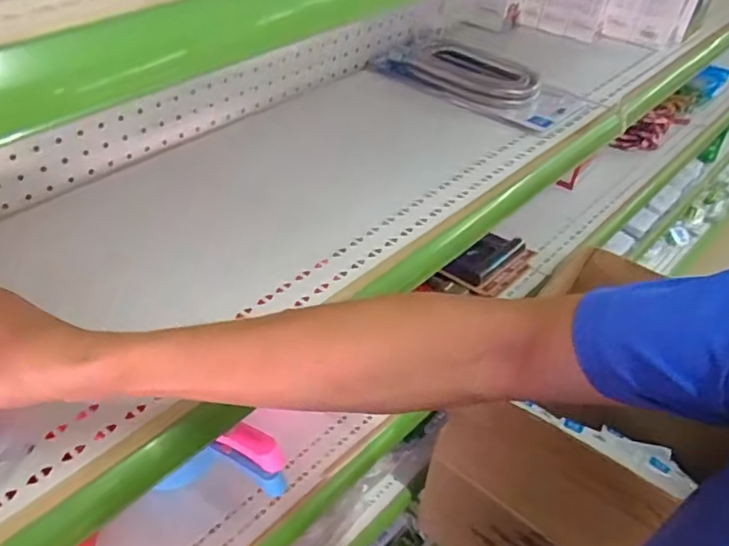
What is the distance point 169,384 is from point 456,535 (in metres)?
0.861

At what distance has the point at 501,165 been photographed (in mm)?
722

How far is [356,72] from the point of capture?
89.9 cm

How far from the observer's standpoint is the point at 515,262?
1.037 m

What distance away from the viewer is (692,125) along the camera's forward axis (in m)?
1.524

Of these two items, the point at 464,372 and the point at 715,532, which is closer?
the point at 715,532

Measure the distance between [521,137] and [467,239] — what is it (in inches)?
8.57

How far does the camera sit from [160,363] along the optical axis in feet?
1.105

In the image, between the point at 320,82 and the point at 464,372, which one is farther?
the point at 320,82

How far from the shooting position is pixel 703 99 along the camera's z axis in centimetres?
158.9

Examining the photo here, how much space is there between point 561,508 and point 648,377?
0.556 metres

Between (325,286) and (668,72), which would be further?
(668,72)

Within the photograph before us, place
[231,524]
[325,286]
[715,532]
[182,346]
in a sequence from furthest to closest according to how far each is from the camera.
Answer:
[231,524]
[325,286]
[182,346]
[715,532]

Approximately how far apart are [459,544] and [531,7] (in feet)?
3.166

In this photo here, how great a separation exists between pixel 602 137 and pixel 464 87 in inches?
7.89

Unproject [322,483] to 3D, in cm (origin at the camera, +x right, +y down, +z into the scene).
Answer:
(-5.5, 26.7, 71.6)

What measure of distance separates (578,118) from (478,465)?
505 mm

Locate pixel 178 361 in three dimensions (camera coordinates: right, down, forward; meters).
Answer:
(-0.113, 0.054, 0.340)

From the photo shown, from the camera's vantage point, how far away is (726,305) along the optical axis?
307 millimetres

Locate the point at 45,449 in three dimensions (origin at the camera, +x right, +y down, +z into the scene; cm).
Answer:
(-22.8, 12.6, 39.4)

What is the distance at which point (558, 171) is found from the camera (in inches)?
28.83

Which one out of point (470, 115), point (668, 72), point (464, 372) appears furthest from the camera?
point (668, 72)

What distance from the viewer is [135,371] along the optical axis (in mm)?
333
